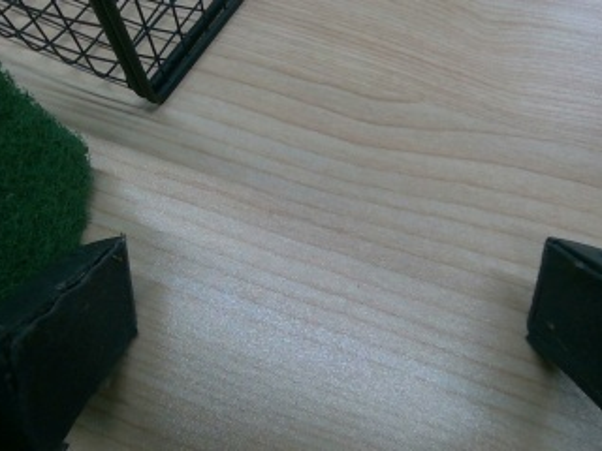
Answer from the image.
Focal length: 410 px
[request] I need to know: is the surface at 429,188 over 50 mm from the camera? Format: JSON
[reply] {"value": true}
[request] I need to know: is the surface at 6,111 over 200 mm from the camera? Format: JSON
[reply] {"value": false}
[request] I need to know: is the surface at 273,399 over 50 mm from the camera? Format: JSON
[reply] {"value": true}
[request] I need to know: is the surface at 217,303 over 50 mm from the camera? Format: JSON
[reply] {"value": true}
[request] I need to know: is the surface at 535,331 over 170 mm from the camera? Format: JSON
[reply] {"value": false}
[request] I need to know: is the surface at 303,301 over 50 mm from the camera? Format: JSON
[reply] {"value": true}
